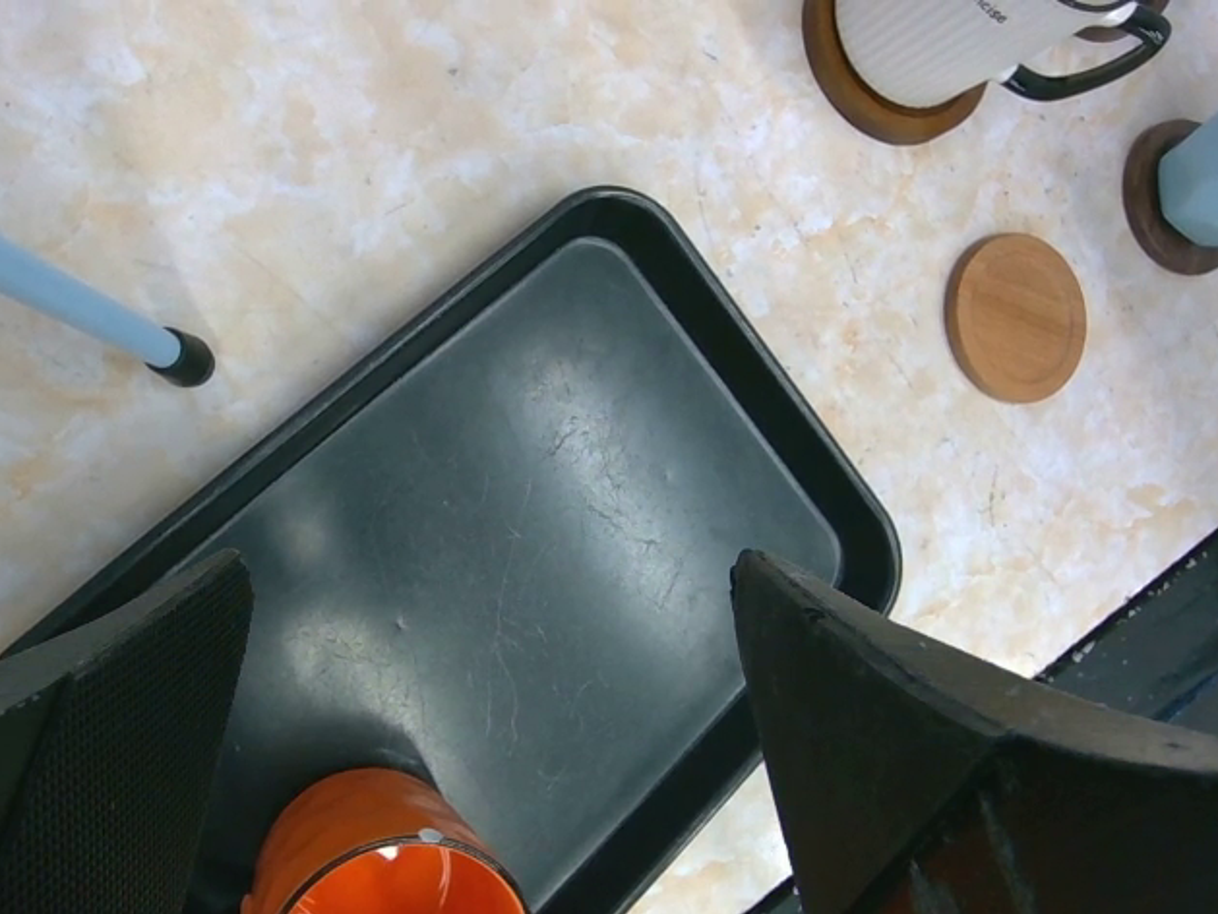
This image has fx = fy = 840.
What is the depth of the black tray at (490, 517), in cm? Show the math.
Actual size ≈ 23.8 cm
Edges: (312, 403), (674, 853)
Size in pixels = √((674 - 312)² + (853 - 403)²) = 578 px
Distance from the camera = focal length × actual size / size in pixels = 840 × 23.8 / 578 = 34.6 cm
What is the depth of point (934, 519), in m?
0.423
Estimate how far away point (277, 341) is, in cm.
33.5
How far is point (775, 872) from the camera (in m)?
0.389
